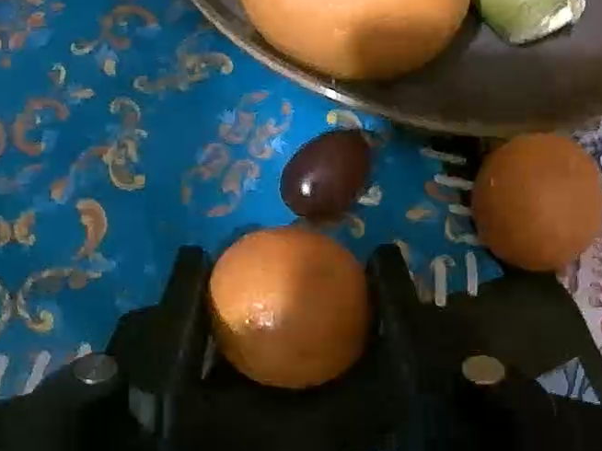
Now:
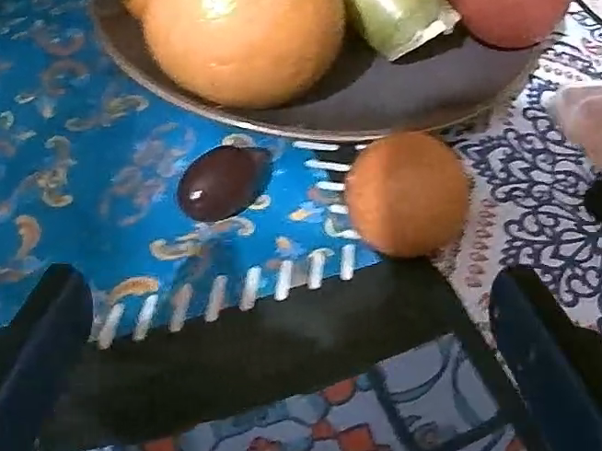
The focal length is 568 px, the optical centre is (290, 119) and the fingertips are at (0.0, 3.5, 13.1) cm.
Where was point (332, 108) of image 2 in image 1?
[448, 89]
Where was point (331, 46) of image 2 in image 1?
[457, 20]
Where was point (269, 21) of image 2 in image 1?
out of view
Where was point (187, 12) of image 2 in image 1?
out of view
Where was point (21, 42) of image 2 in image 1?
out of view
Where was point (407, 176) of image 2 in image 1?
[556, 183]
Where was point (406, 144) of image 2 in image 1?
[553, 146]
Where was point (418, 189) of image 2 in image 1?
[566, 199]
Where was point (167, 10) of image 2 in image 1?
out of view
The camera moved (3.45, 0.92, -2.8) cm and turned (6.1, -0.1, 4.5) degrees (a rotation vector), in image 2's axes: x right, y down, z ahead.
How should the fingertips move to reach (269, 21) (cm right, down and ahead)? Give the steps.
In image 1: out of view, so can't triangulate
Depth by eye: about 16.4 cm
Right of the camera = (x - centre x) * depth / focal length = (269 - 290) * 16.4 / 568 = -0.6 cm
Down from the camera = (y - centre y) * depth / focal length = (21 - 119) * 16.4 / 568 = -2.8 cm
From the fingertips = (right, down, depth) - fingertips = (-0.6, -2.8, 16.4) - (0.0, 3.5, 13.1) = (-0.6, -6.3, 3.3) cm
Is that point where the fingertips would close? no
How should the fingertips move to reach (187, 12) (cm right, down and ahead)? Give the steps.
In image 1: out of view, so can't triangulate
Depth by eye: about 16.1 cm
Right of the camera = (x - centre x) * depth / focal length = (187 - 290) * 16.1 / 568 = -2.9 cm
Down from the camera = (y - centre y) * depth / focal length = (12 - 119) * 16.1 / 568 = -3.0 cm
From the fingertips = (right, down, depth) - fingertips = (-2.9, -3.0, 16.1) - (0.0, 3.5, 13.1) = (-2.9, -6.5, 3.0) cm
Is that point where the fingertips would close? no
